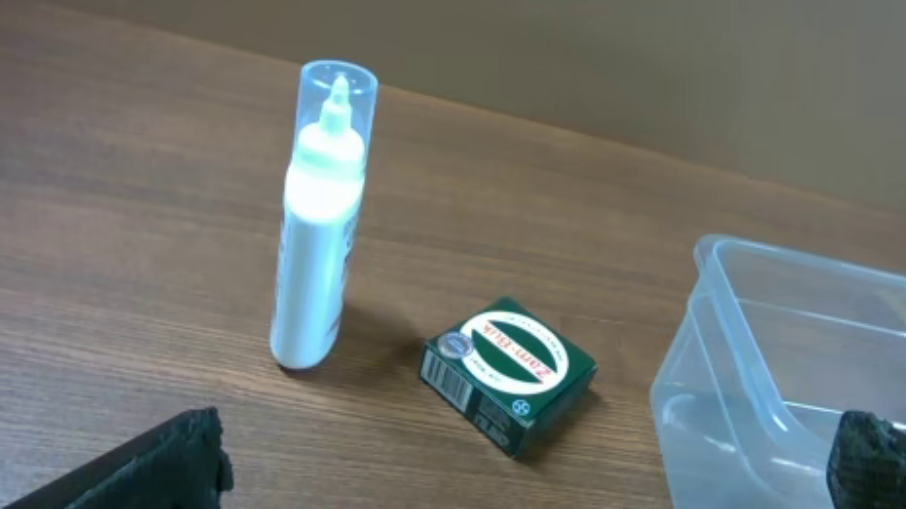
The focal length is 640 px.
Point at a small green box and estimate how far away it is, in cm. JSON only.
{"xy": [505, 371], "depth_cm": 29.7}
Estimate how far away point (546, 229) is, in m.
0.46
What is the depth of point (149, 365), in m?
0.28
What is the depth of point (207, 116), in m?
0.46
